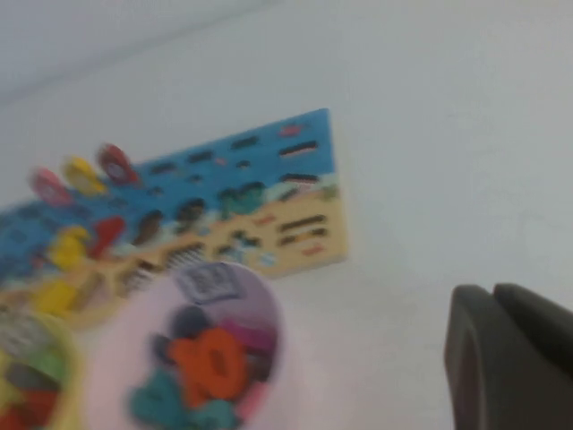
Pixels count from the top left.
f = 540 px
Depth to the small red arch-topped peg at pixel [114, 161], please.
[1] 962 mm
[2] 485 mm
Answer: [2] 485 mm
Edge to edge, how wide is the small red arch-topped peg at pixel [114, 161]?
[1] 25 mm
[2] 7 mm
[3] 13 mm
Answer: [1] 25 mm
What is the longest measurement of the small red arch-topped peg at pixel [114, 161]?
[1] 66 mm
[2] 25 mm
[3] 15 mm
[4] 41 mm
Answer: [4] 41 mm
What's the depth of the board at pixel [249, 197] in this frame?
[1] 413 mm
[2] 1073 mm
[3] 666 mm
Answer: [1] 413 mm
